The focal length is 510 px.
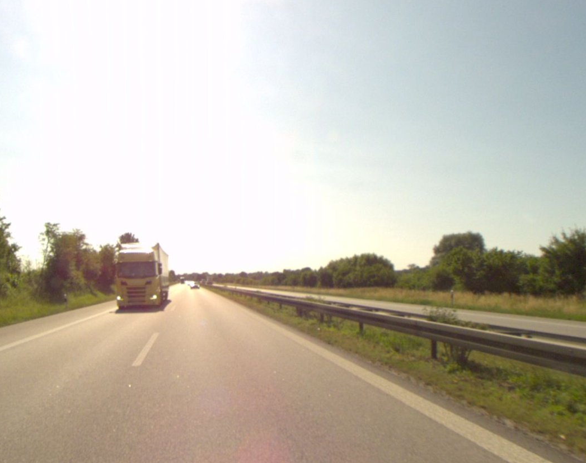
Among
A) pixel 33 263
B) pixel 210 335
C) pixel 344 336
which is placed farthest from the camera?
pixel 33 263

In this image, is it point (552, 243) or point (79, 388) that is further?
point (552, 243)

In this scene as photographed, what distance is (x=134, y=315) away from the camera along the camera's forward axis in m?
23.3

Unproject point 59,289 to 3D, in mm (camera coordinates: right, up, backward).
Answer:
(-20359, -4952, -40653)

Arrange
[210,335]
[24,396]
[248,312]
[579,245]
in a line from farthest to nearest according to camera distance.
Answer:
[579,245] > [248,312] > [210,335] > [24,396]

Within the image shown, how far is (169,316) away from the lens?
22442 mm

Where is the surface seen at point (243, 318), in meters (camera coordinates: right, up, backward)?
(-2.21, -3.52, -20.23)

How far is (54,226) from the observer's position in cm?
4200

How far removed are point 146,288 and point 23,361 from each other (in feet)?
61.7

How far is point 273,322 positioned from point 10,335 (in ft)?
29.5

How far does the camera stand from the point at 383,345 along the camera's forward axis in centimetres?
1165

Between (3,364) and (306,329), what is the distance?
28.9 feet

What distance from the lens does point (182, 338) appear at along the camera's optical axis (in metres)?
14.0

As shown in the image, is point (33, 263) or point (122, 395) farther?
point (33, 263)

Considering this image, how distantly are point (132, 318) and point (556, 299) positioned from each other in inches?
1182

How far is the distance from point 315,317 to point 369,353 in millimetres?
7063

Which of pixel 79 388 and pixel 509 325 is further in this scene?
pixel 509 325

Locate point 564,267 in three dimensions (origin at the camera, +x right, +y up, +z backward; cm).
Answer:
(1830, -277, -4012)

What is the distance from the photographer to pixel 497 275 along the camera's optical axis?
45474mm

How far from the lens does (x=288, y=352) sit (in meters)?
11.0

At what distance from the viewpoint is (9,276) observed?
3332 cm

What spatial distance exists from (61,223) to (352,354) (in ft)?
129

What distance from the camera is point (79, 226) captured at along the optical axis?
64.6 m
